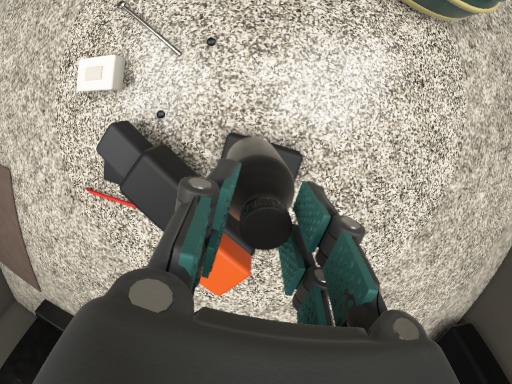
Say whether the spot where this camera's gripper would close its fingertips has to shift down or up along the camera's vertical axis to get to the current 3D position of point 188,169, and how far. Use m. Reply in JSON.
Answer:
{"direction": "up", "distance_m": 0.070}

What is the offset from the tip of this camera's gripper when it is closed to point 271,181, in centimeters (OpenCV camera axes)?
(0.7, -2.3, 1.5)

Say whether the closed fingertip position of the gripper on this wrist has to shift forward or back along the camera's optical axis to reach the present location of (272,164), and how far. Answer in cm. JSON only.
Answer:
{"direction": "forward", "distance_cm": 2.4}

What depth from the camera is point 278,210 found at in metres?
0.115

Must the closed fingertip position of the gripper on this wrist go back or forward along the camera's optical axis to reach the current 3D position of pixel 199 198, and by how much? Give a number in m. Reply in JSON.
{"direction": "back", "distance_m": 0.047}

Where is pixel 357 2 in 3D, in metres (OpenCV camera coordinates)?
(0.255, -0.476, 0.406)

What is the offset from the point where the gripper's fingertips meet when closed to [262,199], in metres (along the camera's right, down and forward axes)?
(0.001, -0.013, -0.006)

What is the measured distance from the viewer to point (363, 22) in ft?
1.399

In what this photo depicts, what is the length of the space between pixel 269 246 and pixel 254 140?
113 millimetres

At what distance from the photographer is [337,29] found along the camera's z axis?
440mm

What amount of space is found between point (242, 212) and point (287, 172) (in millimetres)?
49

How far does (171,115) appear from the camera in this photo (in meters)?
0.526

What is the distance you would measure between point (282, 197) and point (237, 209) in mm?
30

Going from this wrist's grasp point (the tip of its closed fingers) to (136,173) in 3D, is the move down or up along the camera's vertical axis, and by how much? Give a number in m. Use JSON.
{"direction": "up", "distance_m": 0.056}

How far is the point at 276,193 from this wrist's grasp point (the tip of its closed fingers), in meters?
0.022

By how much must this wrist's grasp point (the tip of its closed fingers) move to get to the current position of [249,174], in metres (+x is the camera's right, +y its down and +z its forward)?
(-0.007, -0.028, 0.018)

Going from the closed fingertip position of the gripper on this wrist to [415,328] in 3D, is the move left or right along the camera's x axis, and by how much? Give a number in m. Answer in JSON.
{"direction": "right", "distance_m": 0.036}

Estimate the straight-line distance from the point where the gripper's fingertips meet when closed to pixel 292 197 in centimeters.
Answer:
4.2

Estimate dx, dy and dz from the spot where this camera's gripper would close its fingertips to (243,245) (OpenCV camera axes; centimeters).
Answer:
(-3.0, 10.2, 37.7)

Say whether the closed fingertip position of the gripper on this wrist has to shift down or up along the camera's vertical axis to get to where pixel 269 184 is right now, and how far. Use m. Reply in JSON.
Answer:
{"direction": "up", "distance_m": 0.021}
